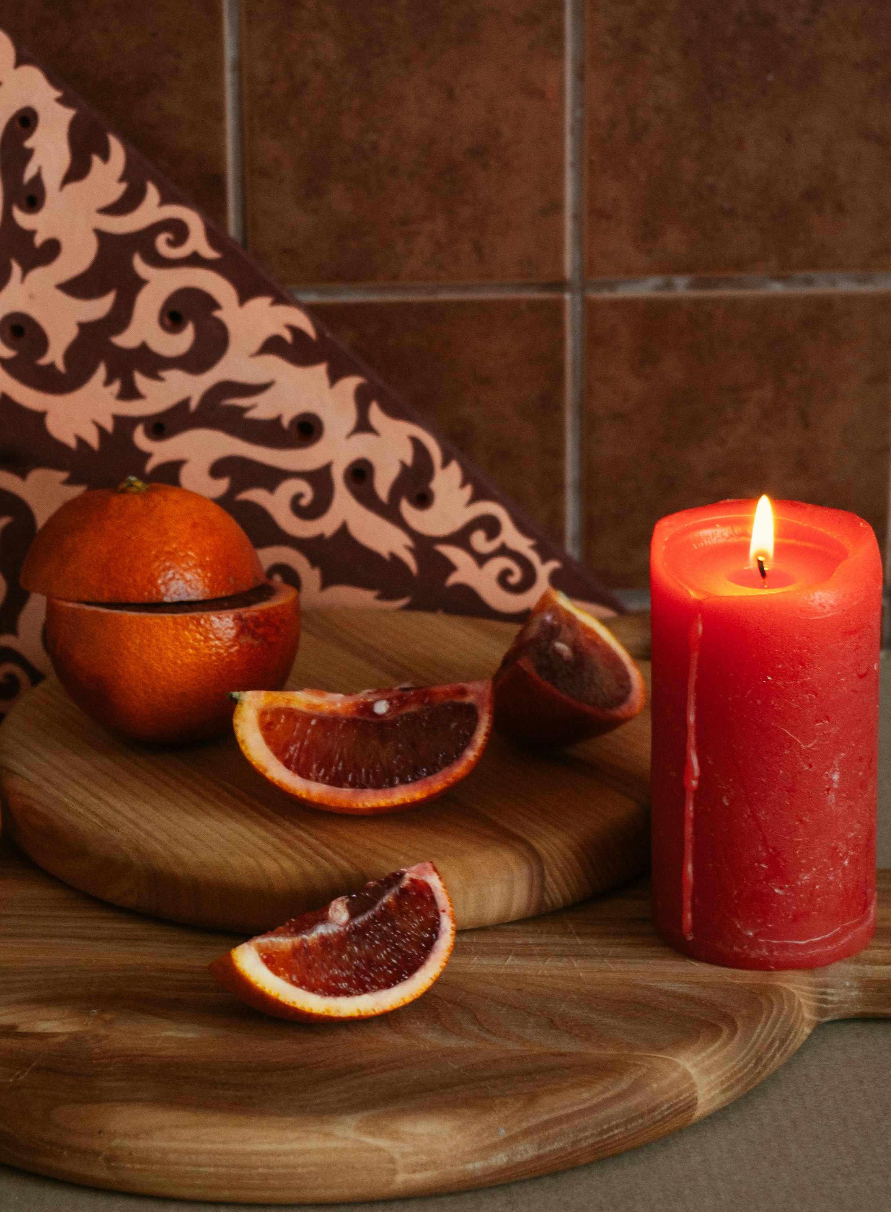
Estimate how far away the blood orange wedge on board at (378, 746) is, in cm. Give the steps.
Edges: (236, 736), (492, 727)
Real size ≈ 7.7 cm
Apparent size = √((492 - 236)² + (736 - 727)²) = 256 px
Focal length ≈ 3130 px
Distance = focal length × real size / apparent size = 3130 × 7.7 / 256 = 94.1 cm
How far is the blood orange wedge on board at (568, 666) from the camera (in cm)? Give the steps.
Edges: (522, 626), (638, 713)
Real size ≈ 4.5 cm
Apparent size = √((638 - 522)² + (713 - 626)²) = 145 px
Distance = focal length × real size / apparent size = 3130 × 4.5 / 145 = 97.1 cm
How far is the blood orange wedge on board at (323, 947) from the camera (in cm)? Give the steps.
Edges: (228, 990), (444, 887)
Real size ≈ 6.7 cm
Apparent size = √((444 - 228)² + (990 - 887)²) = 239 px
Distance = focal length × real size / apparent size = 3130 × 6.7 / 239 = 87.7 cm
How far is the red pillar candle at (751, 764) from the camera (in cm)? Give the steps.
Edges: (777, 502), (777, 970)
Real size ≈ 13.1 cm
Apparent size = 970 - 502 = 468 px
Distance = focal length × real size / apparent size = 3130 × 13.1 / 468 = 87.6 cm
